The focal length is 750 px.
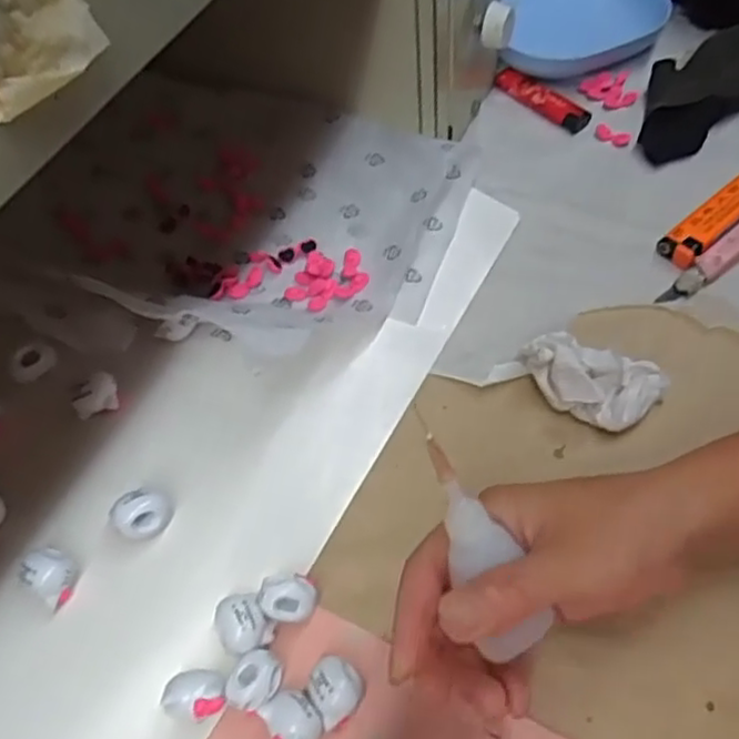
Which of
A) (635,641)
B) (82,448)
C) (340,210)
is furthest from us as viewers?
(340,210)

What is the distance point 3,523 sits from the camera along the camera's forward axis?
0.375 m

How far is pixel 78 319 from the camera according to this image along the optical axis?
40.5 centimetres

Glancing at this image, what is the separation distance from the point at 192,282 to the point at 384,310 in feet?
0.368

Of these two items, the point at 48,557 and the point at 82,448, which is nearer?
the point at 48,557

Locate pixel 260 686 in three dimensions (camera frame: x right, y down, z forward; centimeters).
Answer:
(-4.7, 13.5, 31.9)

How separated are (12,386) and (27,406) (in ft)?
0.051

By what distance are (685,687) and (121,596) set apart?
260 millimetres

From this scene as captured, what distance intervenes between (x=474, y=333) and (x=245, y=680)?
0.728 feet

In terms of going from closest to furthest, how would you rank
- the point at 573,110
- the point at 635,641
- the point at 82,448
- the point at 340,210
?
the point at 635,641 < the point at 82,448 < the point at 340,210 < the point at 573,110

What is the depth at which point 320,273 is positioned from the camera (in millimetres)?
435

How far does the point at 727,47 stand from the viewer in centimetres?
51.0

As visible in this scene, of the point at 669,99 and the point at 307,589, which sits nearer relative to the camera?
the point at 307,589

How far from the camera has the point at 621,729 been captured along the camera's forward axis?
31.4cm

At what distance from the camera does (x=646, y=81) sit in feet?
1.722

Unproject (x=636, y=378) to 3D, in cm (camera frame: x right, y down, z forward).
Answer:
(13.9, 0.5, 38.8)

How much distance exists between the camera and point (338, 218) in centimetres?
46.4

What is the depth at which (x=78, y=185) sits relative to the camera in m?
0.493

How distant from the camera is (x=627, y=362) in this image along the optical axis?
0.391m

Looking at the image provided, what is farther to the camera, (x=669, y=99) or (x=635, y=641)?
(x=669, y=99)

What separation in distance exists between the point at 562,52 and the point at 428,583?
48.4 cm

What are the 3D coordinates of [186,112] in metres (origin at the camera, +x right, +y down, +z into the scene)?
(-0.127, -0.178, 0.528)

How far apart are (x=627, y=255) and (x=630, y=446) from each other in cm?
12.9
